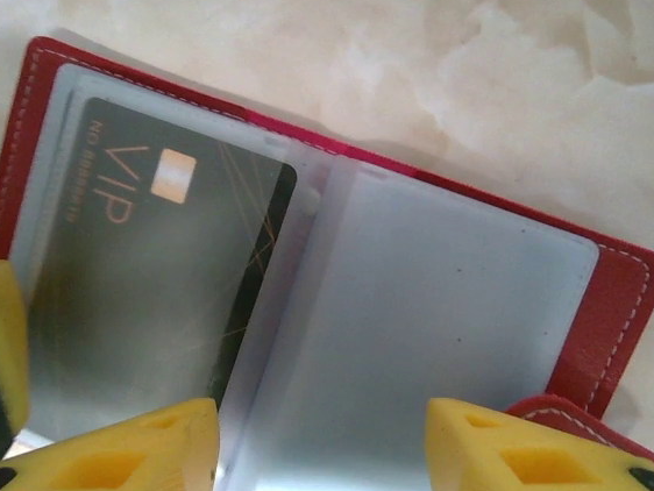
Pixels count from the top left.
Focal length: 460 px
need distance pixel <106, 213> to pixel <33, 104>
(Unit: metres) 0.038 m
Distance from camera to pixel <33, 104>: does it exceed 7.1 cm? yes
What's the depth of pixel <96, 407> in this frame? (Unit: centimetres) 11.2 cm
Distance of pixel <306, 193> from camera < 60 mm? no
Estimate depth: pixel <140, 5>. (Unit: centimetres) 11.5 cm
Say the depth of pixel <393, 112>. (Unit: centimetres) 10.9 cm
